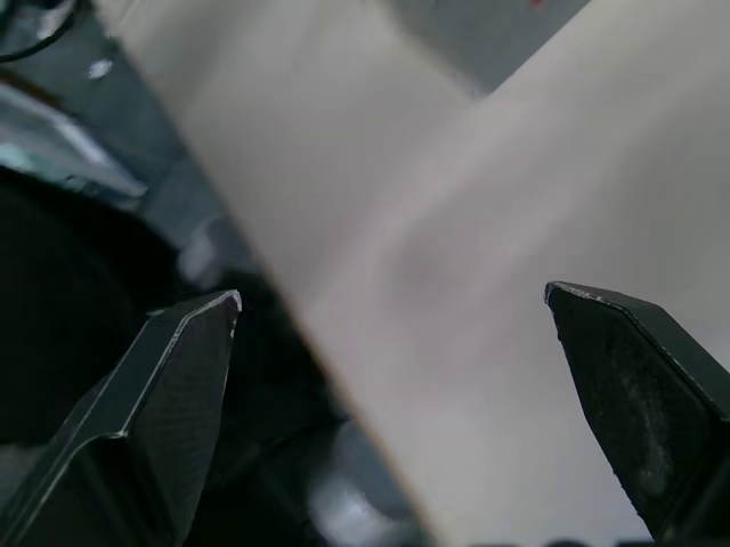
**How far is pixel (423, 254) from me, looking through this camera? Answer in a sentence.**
The depth of pixel (423, 254) is 19 cm.

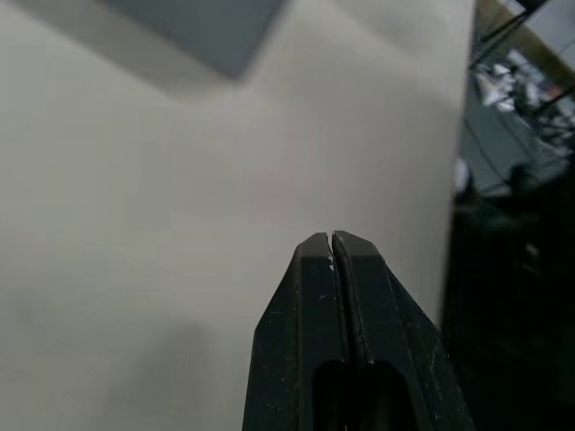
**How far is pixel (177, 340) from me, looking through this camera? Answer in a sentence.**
The depth of pixel (177, 340) is 12 cm.

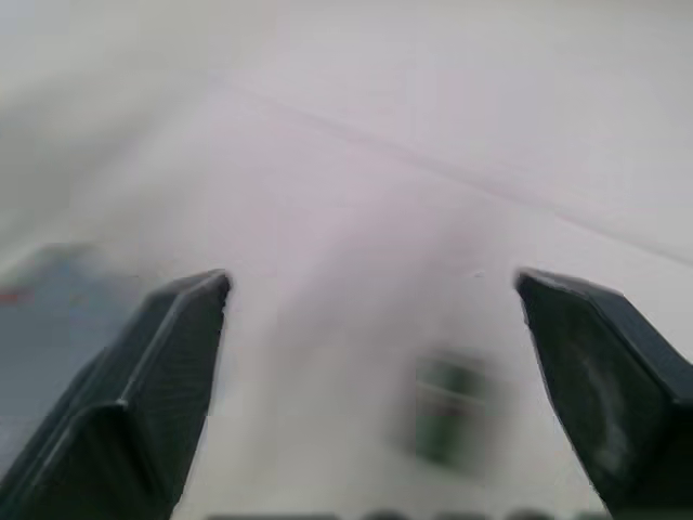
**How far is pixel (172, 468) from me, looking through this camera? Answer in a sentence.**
The depth of pixel (172, 468) is 7 cm.

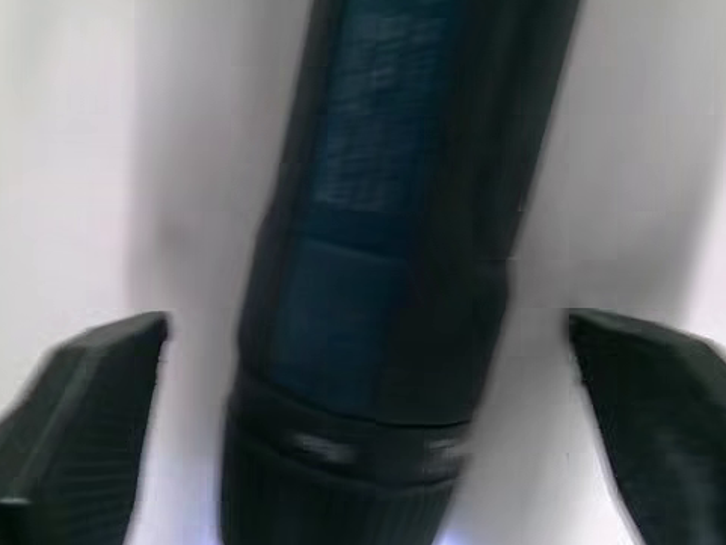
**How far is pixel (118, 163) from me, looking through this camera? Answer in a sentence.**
The depth of pixel (118, 163) is 12 cm.

